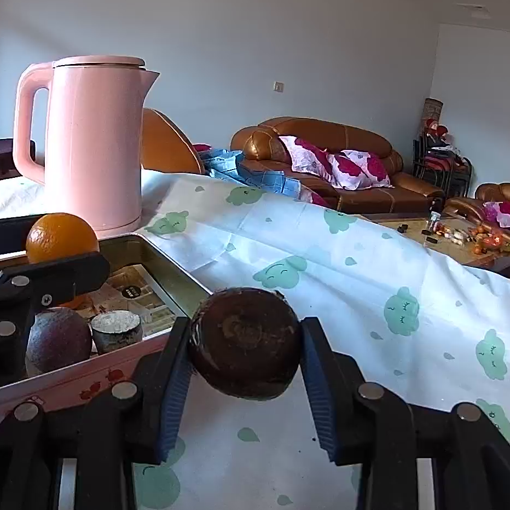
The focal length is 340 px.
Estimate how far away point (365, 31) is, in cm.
296.8
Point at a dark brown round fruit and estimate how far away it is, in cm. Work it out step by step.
Pixel: (244, 332)
Endpoints: (190, 335), (301, 350)
Size in pixels = sqrt((301 - 190)^2 + (350 - 335)^2) = 112 px
True size: about 3.7 cm
Distance from the camera = focal length * true size / size in pixels = 340 * 3.7 / 112 = 11.2 cm
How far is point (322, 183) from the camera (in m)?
2.27
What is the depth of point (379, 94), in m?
3.40
